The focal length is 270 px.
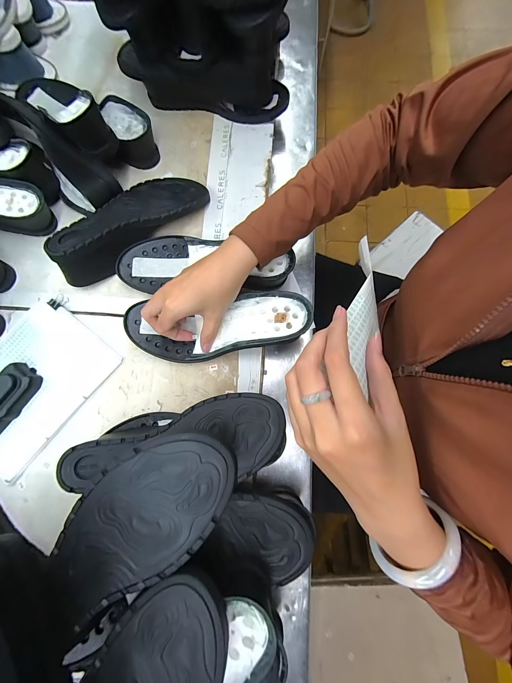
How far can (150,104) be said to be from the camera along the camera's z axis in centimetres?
47.2

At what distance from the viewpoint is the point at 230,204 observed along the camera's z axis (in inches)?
17.39

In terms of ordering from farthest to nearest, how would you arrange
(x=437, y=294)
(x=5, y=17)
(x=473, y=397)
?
1. (x=5, y=17)
2. (x=437, y=294)
3. (x=473, y=397)

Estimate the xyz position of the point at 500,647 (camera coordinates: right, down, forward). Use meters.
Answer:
(0.214, 0.269, 0.236)

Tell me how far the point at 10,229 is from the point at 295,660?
0.70 meters

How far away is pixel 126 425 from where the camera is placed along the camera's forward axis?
1.165 ft

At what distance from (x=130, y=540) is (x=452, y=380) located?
26.6 centimetres

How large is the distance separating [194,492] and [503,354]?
239 mm

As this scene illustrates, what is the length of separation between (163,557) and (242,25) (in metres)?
0.57

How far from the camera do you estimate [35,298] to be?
1.340ft

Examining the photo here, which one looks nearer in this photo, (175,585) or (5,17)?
(175,585)

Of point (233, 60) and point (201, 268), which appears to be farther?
point (233, 60)

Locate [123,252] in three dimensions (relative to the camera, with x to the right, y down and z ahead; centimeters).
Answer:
(-19.6, -13.2, 39.8)

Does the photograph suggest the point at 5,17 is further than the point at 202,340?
Yes

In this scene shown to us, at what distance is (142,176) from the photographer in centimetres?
45.7

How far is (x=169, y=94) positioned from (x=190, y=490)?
0.59 metres

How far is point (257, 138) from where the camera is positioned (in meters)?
0.46

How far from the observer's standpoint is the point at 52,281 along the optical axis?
0.41 m

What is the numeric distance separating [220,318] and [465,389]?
0.24 m

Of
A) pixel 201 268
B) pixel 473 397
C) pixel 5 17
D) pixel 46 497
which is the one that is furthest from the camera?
pixel 5 17

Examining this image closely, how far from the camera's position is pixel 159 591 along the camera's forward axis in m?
0.20

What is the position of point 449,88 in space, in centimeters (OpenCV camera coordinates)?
(17.9, -23.4, 24.9)

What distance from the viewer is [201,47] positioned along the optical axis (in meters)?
0.38
